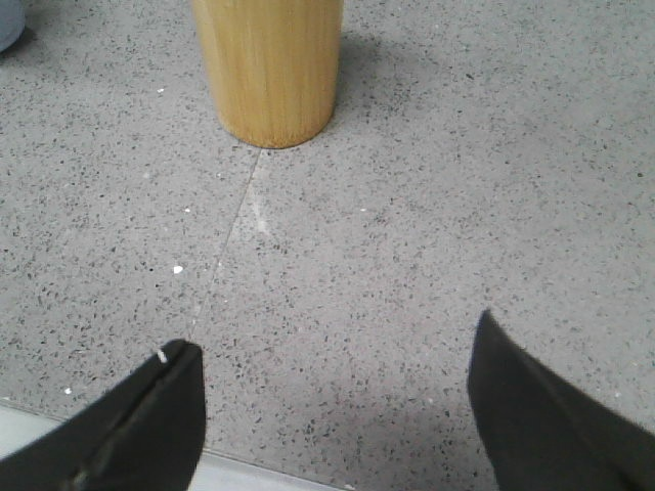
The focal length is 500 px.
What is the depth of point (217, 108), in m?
0.32
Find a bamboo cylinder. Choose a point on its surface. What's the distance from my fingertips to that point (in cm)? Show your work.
Where the fingertips would meet: at (337, 371), depth ~ 11.7 cm
Bamboo cylinder: at (269, 50), depth ~ 25.3 cm
Ahead = object depth - fingertip depth = 25.3 - 11.7 = 13.6 cm
Right of the fingertips ~ -3.0 cm
Down from the fingertips ~ -12.4 cm
Straight-line distance = sqrt(ahead**2 + right**2 + down**2) = sqrt(13.6**2 + (-3.0)**2 + (-12.4)**2) = 18.6 cm
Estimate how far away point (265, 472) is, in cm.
23.7
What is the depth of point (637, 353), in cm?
26.8
